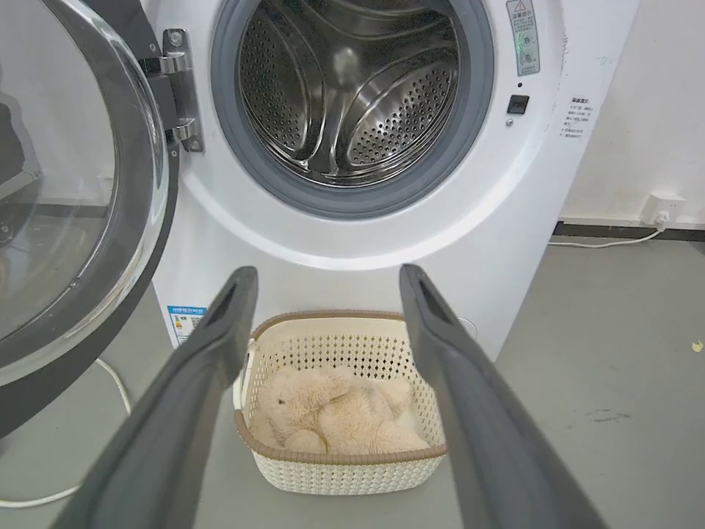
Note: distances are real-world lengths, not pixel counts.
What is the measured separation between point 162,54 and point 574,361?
88.3 centimetres

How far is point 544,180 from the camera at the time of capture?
47.6cm

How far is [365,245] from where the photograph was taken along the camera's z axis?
0.550 metres

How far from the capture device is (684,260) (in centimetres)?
107.8

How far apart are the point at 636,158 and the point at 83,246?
1.306m

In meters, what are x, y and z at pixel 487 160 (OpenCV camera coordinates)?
(0.179, -0.138, 0.479)

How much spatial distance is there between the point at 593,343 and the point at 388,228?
57.8 cm

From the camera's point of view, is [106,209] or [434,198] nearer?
[106,209]

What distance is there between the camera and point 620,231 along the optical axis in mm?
1149

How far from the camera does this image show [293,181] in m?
0.505

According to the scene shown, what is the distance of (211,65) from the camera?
40.7 centimetres

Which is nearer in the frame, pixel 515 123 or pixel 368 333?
pixel 515 123

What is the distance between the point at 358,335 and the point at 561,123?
1.383 ft

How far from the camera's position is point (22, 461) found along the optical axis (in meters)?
0.511

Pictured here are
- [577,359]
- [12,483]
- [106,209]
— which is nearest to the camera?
[106,209]

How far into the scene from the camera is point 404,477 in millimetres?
463

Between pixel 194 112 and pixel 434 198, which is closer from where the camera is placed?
pixel 194 112

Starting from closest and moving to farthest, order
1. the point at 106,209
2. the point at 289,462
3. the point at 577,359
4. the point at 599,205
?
the point at 106,209
the point at 289,462
the point at 577,359
the point at 599,205

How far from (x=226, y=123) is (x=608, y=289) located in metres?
1.004

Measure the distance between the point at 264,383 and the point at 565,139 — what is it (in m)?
0.526

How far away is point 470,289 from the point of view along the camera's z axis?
582 millimetres

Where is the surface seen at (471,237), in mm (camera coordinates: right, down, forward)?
(172, -39, 526)

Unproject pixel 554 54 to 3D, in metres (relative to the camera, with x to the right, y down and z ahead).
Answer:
(0.229, -0.238, 0.401)
